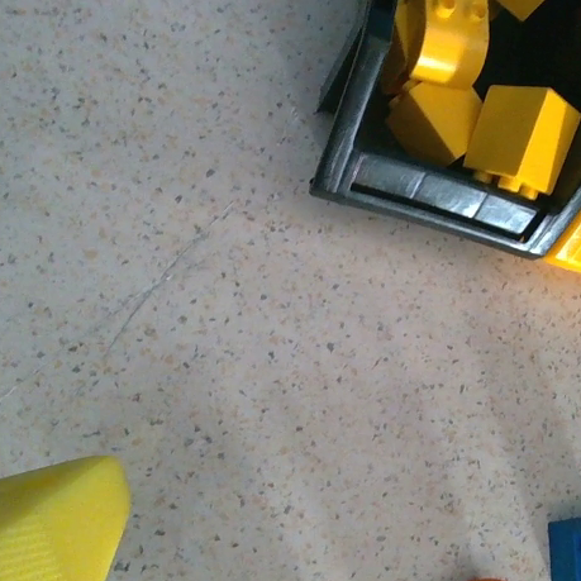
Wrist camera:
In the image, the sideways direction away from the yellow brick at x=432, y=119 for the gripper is left.
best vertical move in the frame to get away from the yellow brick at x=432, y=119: down
